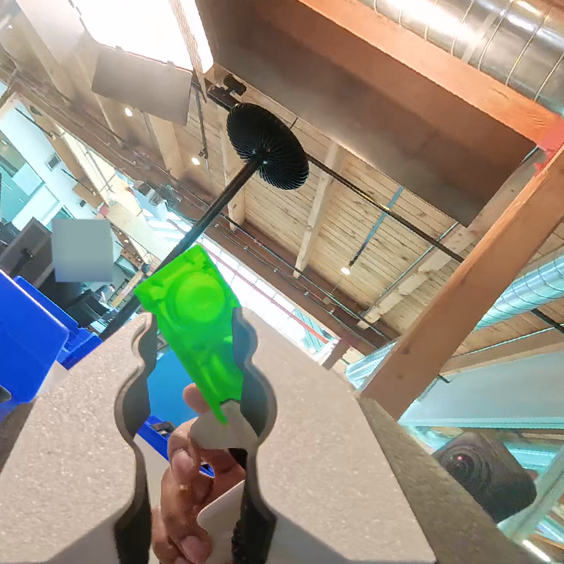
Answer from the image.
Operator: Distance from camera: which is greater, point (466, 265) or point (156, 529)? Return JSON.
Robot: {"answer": "point (466, 265)"}
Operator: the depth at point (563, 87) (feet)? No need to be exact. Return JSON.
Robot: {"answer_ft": 6}
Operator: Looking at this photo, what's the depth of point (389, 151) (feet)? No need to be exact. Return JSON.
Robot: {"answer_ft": 8}
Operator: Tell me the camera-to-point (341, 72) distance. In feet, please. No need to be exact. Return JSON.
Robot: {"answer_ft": 8}
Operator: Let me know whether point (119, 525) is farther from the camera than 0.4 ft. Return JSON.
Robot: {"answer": false}
